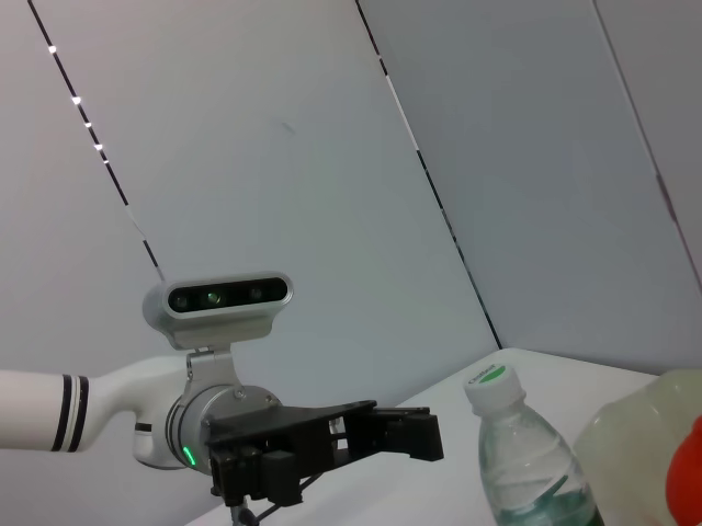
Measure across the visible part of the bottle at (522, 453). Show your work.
Real size ≈ 5.2 cm
Edge pixels: (480, 470), (563, 438)
Size in the image = sqrt((563 - 480)^2 + (470 - 438)^2) = 89 px
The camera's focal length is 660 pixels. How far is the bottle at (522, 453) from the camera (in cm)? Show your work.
Distance from the camera = focal length * real size / size in the image = 660 * 5.2 / 89 = 38.6 cm
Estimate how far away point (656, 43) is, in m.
0.532
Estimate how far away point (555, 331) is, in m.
0.845
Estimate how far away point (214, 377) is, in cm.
48.8
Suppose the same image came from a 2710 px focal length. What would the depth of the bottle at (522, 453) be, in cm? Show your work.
Distance from the camera = focal length * real size / size in the image = 2710 * 5.2 / 89 = 158.3 cm
